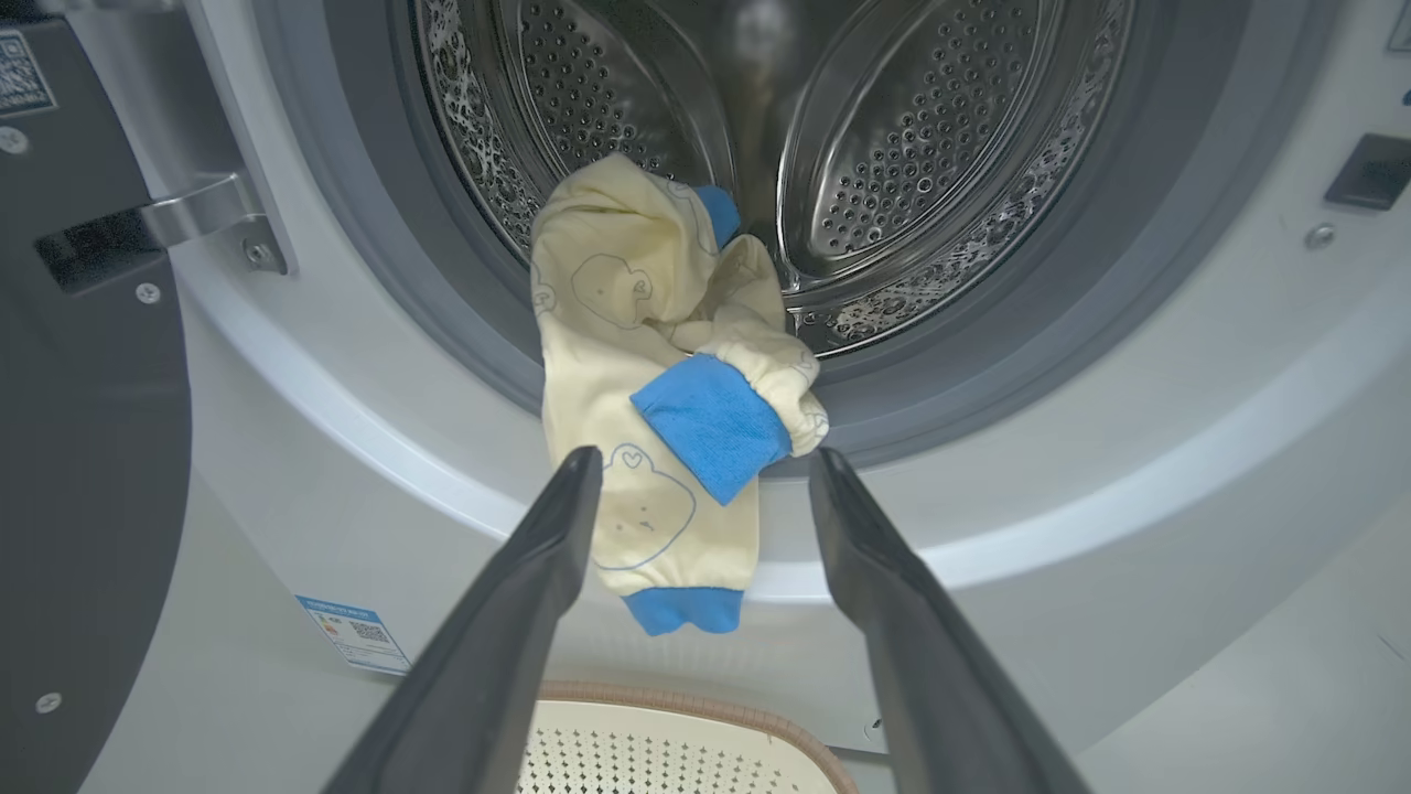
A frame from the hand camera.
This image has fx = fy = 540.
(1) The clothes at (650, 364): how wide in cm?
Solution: 11.9
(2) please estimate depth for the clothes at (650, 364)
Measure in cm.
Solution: 24.1
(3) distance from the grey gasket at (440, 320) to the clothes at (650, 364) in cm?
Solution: 8.9
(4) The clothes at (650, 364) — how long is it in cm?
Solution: 24.5
